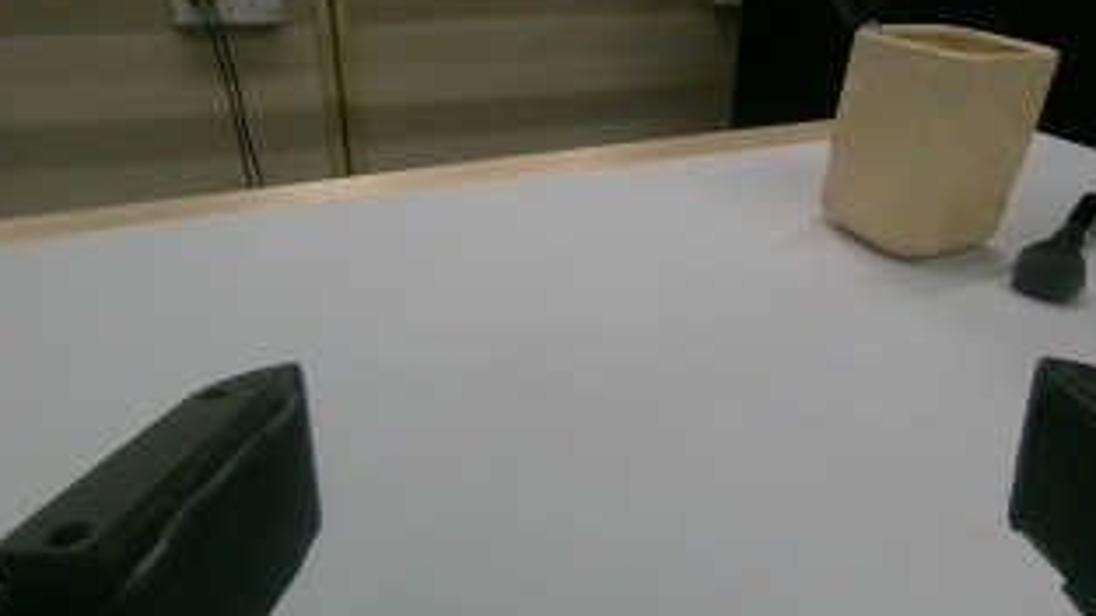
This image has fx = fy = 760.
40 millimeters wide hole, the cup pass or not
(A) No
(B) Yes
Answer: (A) No
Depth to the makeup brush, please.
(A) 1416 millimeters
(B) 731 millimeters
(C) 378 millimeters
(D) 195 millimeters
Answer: (C) 378 millimeters
